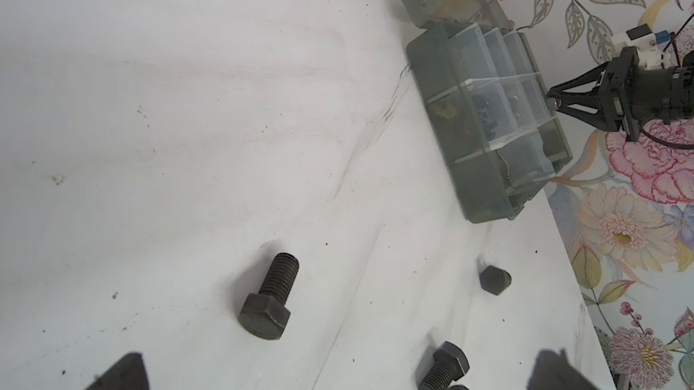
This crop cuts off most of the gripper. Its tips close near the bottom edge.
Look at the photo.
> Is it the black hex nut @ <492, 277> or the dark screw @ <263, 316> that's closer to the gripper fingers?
dark screw
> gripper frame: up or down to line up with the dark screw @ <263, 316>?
down
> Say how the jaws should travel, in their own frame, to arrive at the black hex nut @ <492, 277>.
right by 15.2 cm; down by 18.7 cm; forward by 23.1 cm
